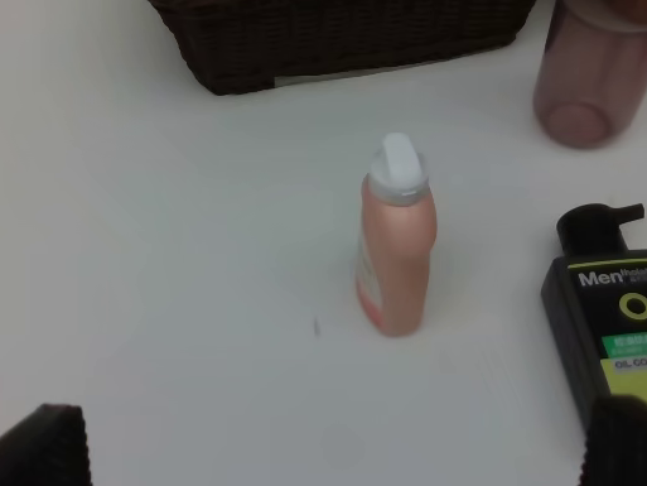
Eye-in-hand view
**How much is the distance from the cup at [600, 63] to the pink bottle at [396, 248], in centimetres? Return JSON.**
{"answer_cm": 18.0}

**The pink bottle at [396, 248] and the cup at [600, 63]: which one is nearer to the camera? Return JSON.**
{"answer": "pink bottle"}

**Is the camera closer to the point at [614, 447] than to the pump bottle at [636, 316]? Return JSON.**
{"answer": true}

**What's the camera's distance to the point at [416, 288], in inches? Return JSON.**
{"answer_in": 15.1}

